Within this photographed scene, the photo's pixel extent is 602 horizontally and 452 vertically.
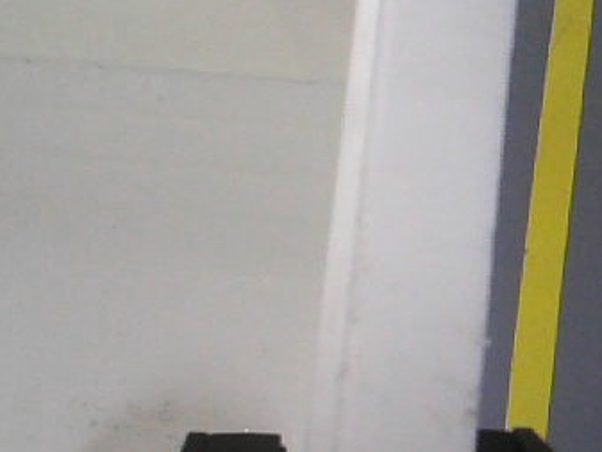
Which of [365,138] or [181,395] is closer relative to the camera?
[365,138]

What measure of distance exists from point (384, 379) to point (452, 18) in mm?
37

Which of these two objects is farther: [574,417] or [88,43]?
[574,417]

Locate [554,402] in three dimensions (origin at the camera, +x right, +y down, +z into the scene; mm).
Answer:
(329, 230, 1126)

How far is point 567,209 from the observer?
118.4 centimetres

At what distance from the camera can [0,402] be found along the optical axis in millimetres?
324

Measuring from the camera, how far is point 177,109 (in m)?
0.328

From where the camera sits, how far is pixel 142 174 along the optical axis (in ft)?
1.098

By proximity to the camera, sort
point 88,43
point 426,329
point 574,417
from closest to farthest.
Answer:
point 426,329 → point 88,43 → point 574,417

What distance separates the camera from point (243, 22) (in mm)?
312

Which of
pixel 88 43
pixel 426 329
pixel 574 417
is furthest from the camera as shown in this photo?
pixel 574 417

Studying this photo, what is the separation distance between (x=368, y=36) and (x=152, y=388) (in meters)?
0.254

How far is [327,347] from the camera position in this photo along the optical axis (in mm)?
82

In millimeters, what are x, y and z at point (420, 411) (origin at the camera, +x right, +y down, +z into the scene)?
(11, 17, 79)

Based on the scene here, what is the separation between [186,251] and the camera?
333mm

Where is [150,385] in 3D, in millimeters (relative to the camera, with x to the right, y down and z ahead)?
(-55, 58, 325)

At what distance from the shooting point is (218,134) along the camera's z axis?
32.9cm

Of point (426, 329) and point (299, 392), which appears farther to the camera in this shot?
point (299, 392)

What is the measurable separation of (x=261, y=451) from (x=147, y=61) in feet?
0.779

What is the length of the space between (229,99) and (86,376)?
0.114 m

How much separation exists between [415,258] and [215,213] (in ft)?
0.833

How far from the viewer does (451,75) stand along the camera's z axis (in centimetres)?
8.8
